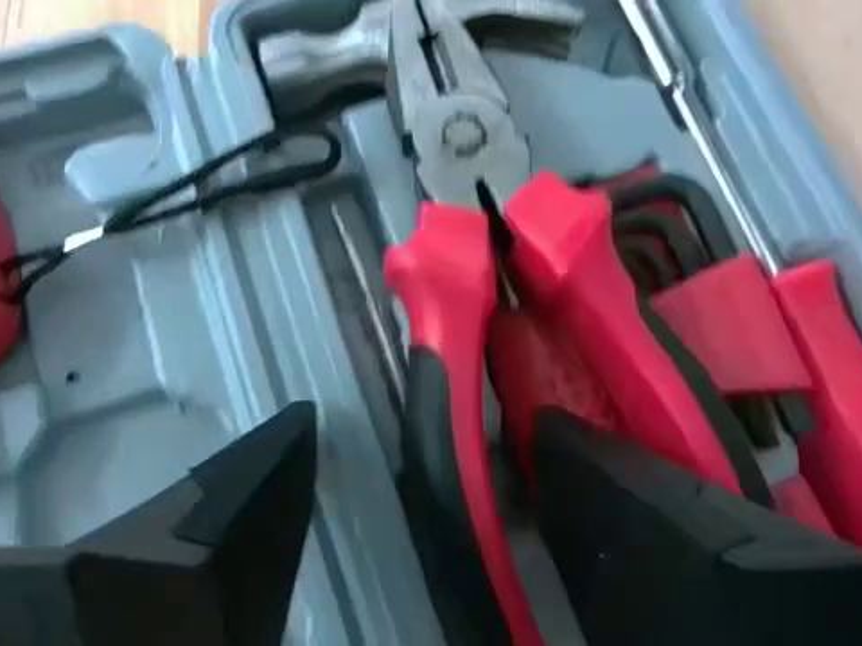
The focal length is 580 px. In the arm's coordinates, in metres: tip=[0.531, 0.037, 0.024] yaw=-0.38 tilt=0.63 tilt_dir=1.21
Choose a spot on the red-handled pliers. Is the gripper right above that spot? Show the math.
Red-handled pliers: at (483, 289)
Going straight down, the gripper lands at: (425, 429)
Offset right in the image: about 0.009 m
Offset up in the image: about 0.021 m
Image right, in the arm's axes = (cos(yaw), sin(yaw)) = (cos(-0.38), sin(-0.38)) = (0.929, -0.371)
Image up, in the arm's axes = (-sin(yaw), cos(yaw)) = (0.371, 0.929)
Move = offset right * image right + offset up * image up = 0.009 * (0.929, -0.371) + 0.021 * (0.371, 0.929) = (0.016, 0.016) m
New position = tip + move = (0.531, 0.037) + (0.016, 0.016) = (0.547, 0.053) m
Distance to move = sqrt(0.016^2 + 0.016^2) = 0.023 m
Lined up (within 0.02 m)? 0.023 >= 0.02, so no
